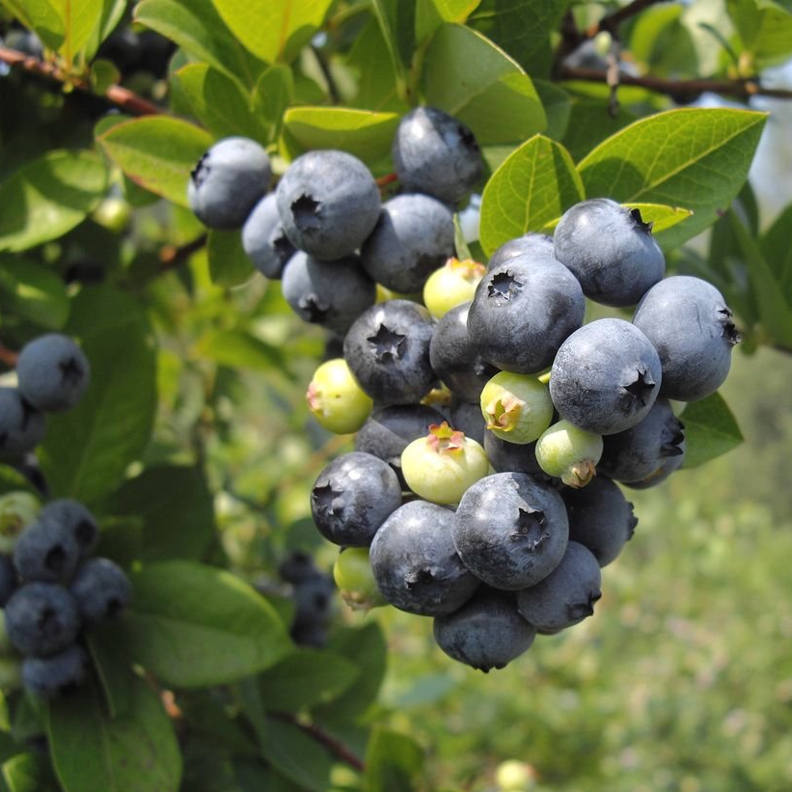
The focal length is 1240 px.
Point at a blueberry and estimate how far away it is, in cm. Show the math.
Pixel: (688, 336)
Edge pixels: (673, 277), (703, 397)
Size in pixels = √((703 - 673)² + (397 - 277)²) = 124 px
Physical size ≈ 1.6 cm
Distance = focal length · physical size / size in pixels = 1240 · 1.6 / 124 = 16.0 cm
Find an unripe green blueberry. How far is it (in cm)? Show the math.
Pixel: (443, 464)
Edge pixels: (401, 471), (487, 457)
Size in pixels = √((487 - 401)² + (471 - 457)²) = 87 px
Physical size ≈ 1.2 cm
Distance = focal length · physical size / size in pixels = 1240 · 1.2 / 87 = 17.1 cm
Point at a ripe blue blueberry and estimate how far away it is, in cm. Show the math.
Pixel: (327, 204)
Edge pixels: (321, 150), (333, 259)
Size in pixels = √((333 - 321)² + (259 - 150)²) = 110 px
Physical size ≈ 1.6 cm
Distance = focal length · physical size / size in pixels = 1240 · 1.6 / 110 = 18.0 cm
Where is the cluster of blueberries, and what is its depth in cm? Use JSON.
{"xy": [30, 397], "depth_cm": 22.5}
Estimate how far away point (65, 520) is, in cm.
22.2
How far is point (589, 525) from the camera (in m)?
0.17
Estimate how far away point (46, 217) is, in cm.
22.6
